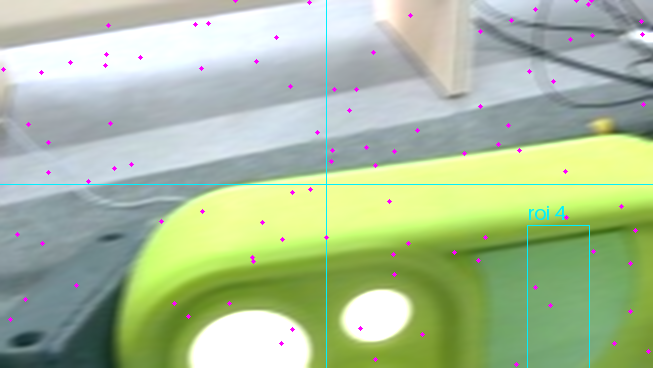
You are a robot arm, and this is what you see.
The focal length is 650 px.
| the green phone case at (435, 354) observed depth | 7.4 cm |
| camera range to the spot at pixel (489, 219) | 6.8 cm |
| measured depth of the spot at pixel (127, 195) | 150.9 cm |
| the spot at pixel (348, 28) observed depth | 215.5 cm |
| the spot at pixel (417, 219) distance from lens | 6.8 cm |
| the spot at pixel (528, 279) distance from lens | 7.1 cm |
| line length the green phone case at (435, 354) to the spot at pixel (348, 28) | 214.9 cm |
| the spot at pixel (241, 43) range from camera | 211.1 cm |
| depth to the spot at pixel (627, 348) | 7.6 cm |
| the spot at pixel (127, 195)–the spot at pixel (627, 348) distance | 151.3 cm |
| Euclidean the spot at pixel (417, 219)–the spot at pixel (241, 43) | 211.0 cm |
